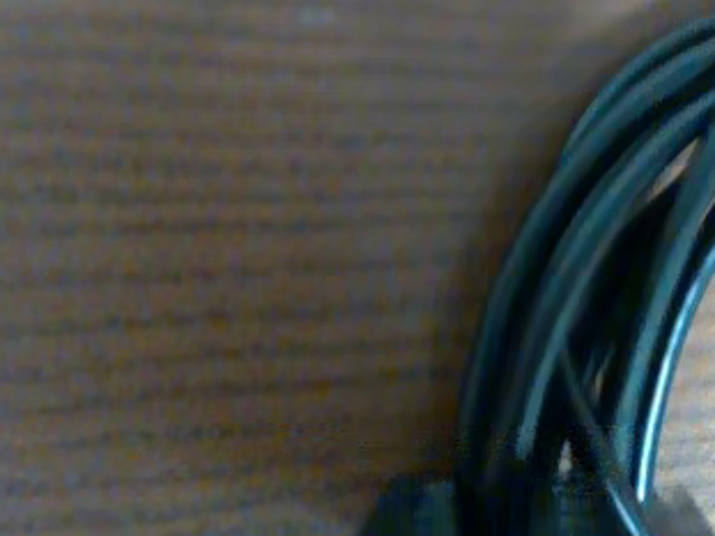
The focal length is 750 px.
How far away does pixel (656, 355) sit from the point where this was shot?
0.10m
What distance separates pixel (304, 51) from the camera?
0.09m
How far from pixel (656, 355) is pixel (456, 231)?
0.03m
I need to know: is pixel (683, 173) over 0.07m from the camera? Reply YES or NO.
YES
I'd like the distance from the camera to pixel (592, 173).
0.10m
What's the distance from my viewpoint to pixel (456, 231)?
0.10m
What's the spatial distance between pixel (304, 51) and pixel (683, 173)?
0.05m
